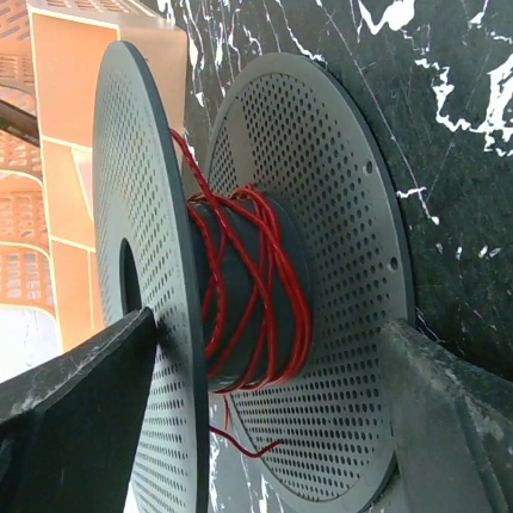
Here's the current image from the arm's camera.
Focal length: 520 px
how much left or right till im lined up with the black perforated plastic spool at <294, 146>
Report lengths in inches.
0.4 in right
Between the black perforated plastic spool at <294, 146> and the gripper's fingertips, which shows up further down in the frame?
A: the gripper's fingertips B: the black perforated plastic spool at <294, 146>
A
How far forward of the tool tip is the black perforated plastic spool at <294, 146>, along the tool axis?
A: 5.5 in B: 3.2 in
B
